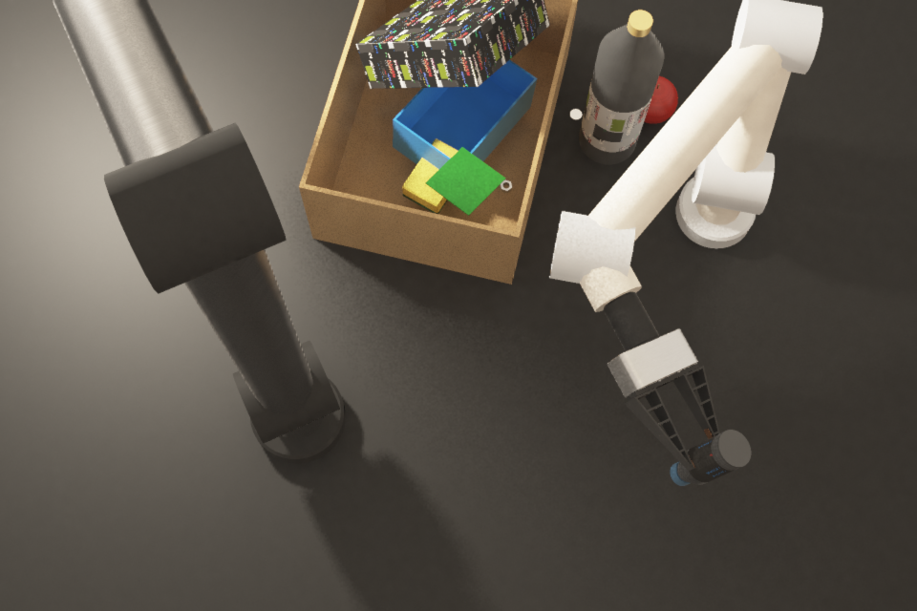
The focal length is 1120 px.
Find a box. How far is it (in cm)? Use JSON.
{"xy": [449, 42], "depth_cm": 144.5}
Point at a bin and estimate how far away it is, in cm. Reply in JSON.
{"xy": [463, 115], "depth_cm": 169.2}
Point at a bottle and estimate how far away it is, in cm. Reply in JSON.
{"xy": [621, 90], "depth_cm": 150.2}
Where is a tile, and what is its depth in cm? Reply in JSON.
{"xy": [465, 180], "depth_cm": 156.1}
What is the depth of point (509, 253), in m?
1.53
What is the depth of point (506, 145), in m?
1.71
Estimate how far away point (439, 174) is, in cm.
156.5
